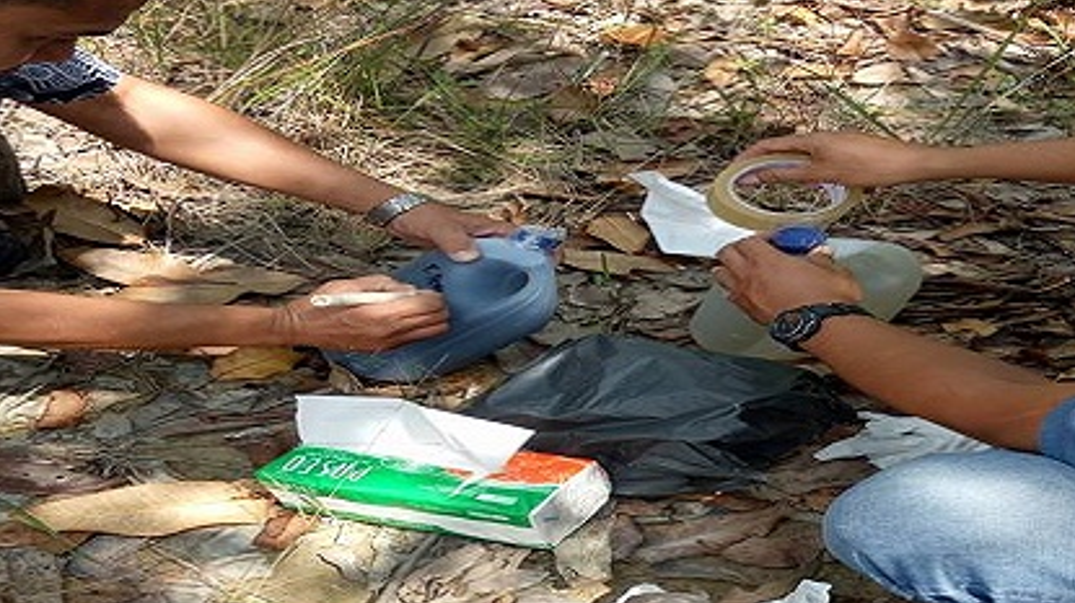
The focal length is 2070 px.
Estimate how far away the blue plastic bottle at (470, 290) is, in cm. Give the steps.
Edge pixels: (325, 353), (556, 277)
Physical span ~ 36.8 cm
Span in the image = sqrt((556 - 325)**2 + (353 - 277)**2) = 243 px
Depth = focal length * physical span / span in the image = 2070 * 36.8 / 243 = 313.5 cm
